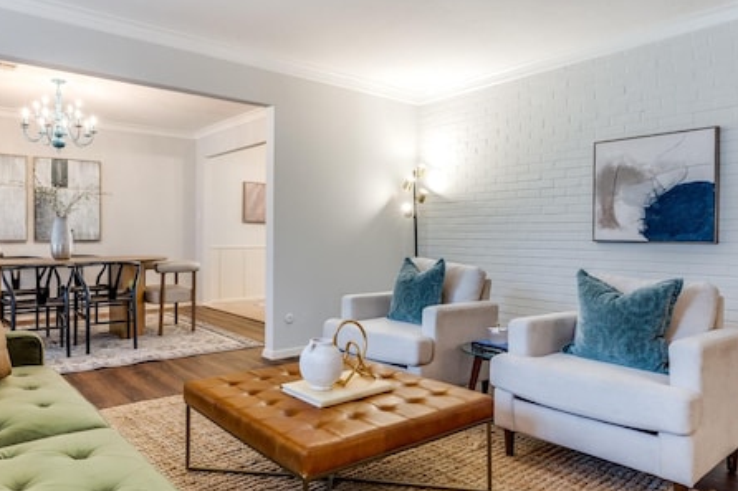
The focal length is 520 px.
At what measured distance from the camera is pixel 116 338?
16.3ft

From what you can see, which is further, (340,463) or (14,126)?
(14,126)

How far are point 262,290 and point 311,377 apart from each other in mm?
6407

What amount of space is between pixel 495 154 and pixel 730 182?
5.70 feet

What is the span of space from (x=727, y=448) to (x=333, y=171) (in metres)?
3.39

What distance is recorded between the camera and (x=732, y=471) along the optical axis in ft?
8.39

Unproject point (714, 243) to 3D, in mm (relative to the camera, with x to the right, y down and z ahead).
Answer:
(2230, -7, 3737)

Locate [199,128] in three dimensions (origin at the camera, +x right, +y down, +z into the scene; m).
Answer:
(-2.36, -1.63, 7.05)

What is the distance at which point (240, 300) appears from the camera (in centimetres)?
791

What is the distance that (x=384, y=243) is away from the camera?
5.26 m

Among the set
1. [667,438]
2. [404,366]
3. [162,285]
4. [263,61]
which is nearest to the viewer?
[667,438]

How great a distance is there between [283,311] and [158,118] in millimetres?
3465

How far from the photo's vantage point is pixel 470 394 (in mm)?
2194

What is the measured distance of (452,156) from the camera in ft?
17.1

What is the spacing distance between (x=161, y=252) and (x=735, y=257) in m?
6.26

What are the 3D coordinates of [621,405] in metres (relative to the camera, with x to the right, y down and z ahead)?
(0.99, 0.64, 2.22)

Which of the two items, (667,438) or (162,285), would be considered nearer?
(667,438)

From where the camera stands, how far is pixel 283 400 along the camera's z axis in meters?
2.00

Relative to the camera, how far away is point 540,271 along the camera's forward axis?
15.1 feet

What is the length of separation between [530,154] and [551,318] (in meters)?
2.21

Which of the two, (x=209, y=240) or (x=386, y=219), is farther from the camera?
(x=209, y=240)

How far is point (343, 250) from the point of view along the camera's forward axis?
4.90 m

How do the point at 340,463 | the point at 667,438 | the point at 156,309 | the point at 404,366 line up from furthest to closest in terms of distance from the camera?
the point at 156,309
the point at 404,366
the point at 667,438
the point at 340,463
